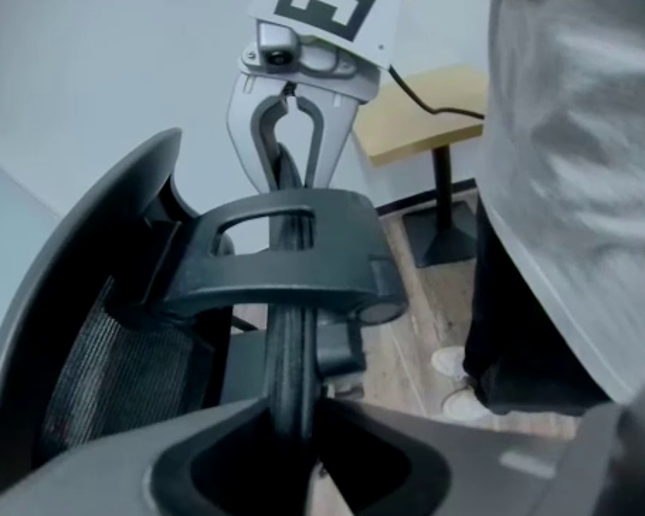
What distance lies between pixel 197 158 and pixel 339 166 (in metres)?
0.806

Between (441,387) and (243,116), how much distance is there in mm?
1099

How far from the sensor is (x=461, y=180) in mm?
1376

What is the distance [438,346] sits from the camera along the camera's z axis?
0.916 meters

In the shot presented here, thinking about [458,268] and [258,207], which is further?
[458,268]

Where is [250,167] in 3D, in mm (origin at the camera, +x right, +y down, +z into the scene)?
(-58, -78, 171)

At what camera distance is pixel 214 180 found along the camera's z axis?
44.96 inches

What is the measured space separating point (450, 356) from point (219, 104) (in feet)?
5.038

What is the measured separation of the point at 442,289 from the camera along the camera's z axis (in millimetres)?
1077

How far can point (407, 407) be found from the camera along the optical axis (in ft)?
2.603

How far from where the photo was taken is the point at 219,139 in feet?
3.237

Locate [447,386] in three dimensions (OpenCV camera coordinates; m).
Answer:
(0.571, 0.530, 0.791)

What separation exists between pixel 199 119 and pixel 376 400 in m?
1.606

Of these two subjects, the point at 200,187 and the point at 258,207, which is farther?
the point at 200,187

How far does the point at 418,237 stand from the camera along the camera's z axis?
1.300 meters

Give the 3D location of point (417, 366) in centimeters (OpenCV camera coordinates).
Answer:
(45.7, 48.1, 89.3)

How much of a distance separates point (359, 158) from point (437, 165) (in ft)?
1.462

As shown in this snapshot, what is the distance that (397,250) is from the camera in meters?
1.335

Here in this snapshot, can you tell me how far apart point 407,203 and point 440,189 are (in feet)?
1.371

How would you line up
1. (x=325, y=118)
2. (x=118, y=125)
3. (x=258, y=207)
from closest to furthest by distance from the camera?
(x=258, y=207) → (x=325, y=118) → (x=118, y=125)

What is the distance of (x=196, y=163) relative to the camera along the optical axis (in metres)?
1.042

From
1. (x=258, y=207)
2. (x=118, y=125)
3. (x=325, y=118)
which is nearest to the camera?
(x=258, y=207)
